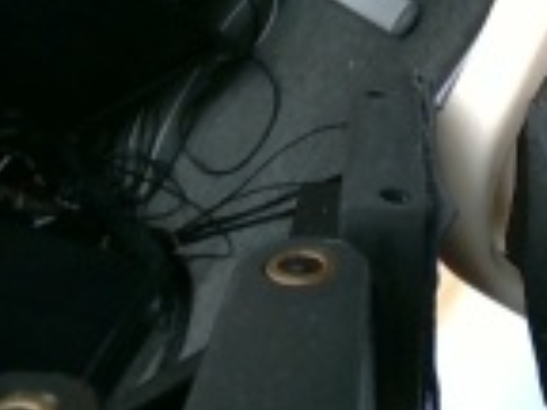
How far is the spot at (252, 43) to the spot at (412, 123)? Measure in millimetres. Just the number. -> 1737
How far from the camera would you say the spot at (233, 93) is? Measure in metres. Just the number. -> 1.784
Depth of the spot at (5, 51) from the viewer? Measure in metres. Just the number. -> 1.727
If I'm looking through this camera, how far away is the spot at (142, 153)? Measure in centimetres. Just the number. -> 196.4
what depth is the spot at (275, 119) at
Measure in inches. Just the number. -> 65.0
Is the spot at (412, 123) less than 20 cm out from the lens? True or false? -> True.
